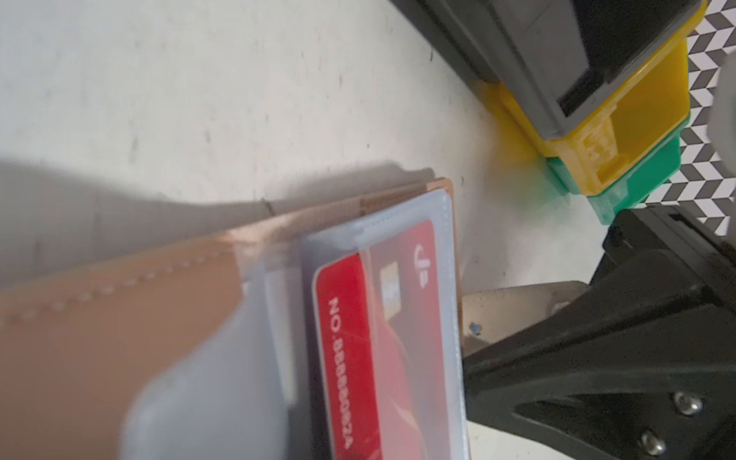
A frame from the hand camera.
Q1. Depth of the surface at 294,143 from the viewer? Tell me briefly.
A1. The distance from the camera to the surface at 294,143 is 0.096 m.

Q2. camera to the surface at 98,221 longer than camera to the surface at 568,58? Reply YES or NO.
A2. NO

Q3. Guess how far the surface at 629,239 is from the lens. Tell me briefly.
A3. The camera sees the surface at 629,239 at a depth of 0.193 m.

